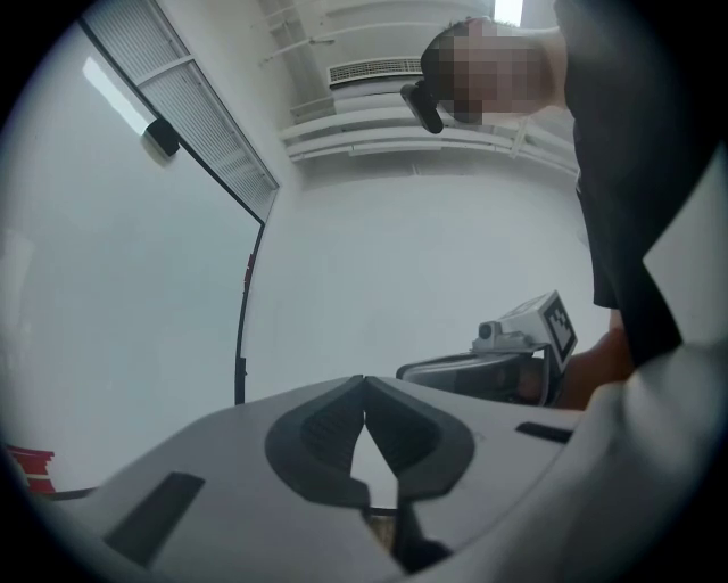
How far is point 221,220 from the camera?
0.466 metres

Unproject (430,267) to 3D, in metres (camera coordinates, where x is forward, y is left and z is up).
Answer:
(1.086, -0.439, 0.163)

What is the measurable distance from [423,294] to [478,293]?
36.9 cm

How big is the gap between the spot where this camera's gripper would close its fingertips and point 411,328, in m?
0.946

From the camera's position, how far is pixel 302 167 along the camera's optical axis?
1.424 metres

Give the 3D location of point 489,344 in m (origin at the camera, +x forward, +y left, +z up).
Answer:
(0.160, -0.138, -0.058)

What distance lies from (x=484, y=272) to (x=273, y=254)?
4.877 ft

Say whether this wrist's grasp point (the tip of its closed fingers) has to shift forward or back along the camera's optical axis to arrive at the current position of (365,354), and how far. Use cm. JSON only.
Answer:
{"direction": "forward", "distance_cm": 88.6}

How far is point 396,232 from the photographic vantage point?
1194 mm

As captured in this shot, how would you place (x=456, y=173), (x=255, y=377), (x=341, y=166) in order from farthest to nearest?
(x=341, y=166) > (x=456, y=173) > (x=255, y=377)

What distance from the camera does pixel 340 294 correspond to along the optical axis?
1.126 m

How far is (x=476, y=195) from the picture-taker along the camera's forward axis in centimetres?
120.6

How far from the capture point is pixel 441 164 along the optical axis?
4.452 ft

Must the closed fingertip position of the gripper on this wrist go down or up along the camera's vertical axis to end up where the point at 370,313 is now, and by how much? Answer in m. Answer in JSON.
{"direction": "down", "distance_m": 0.084}

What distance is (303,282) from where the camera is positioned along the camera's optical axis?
1.193m

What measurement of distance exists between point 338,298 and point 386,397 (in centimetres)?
105.2

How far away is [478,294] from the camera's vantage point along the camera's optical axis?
99.1 cm

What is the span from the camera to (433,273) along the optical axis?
107.0 centimetres

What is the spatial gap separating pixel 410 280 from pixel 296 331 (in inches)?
32.59

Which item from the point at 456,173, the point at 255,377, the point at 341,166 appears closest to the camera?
the point at 255,377

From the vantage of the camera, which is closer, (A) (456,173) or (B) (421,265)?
(B) (421,265)

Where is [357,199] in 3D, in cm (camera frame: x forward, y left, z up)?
(134.2, 5.3, 77.3)

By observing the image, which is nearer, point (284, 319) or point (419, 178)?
point (284, 319)

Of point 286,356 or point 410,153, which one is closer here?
point 286,356

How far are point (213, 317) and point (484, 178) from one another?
2.151m

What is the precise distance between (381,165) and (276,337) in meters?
1.762

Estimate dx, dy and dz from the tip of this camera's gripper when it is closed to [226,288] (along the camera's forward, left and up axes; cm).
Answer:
(39.9, 48.9, 6.4)
